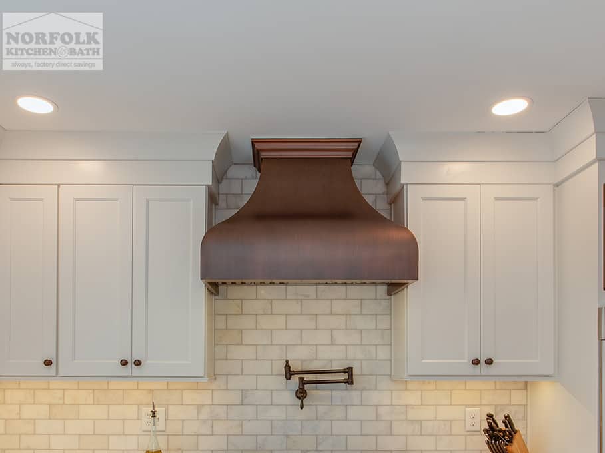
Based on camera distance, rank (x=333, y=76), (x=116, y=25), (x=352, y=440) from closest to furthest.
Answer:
(x=116, y=25) < (x=333, y=76) < (x=352, y=440)

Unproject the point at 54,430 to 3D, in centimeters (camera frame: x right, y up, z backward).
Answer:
(-115, -95, -288)

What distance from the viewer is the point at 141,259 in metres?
2.58

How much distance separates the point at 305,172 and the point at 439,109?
64 centimetres

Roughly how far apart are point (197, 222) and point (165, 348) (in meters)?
0.54

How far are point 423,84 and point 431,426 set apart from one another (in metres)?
1.69

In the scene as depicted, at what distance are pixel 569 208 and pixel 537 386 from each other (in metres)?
0.89

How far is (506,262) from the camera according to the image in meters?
2.58

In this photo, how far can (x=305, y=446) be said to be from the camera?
2.93 metres

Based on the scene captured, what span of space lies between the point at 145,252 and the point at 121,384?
73 centimetres

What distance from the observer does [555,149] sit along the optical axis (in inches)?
100

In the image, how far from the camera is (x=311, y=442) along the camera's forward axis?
293 cm

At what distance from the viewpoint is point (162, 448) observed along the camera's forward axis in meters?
2.91

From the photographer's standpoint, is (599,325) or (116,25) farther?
(599,325)

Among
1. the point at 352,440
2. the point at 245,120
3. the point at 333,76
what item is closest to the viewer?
the point at 333,76

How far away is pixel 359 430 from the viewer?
2.93m

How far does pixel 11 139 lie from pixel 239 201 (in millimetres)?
1031

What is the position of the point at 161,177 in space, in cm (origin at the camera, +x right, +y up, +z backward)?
(-59, 20, -260)

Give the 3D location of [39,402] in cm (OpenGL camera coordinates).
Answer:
(-122, -82, -289)

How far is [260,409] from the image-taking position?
294cm

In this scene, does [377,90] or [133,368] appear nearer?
[377,90]

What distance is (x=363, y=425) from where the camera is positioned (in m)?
2.93

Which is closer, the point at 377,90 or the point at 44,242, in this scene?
the point at 377,90
